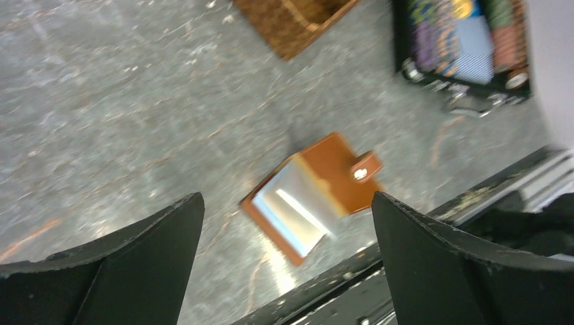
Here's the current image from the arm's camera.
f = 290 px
Prompt: Work out how far the gripper fingertips are from the woven basket at (290, 22). (Unit: m)
Response: I'd put it at 0.232 meters.

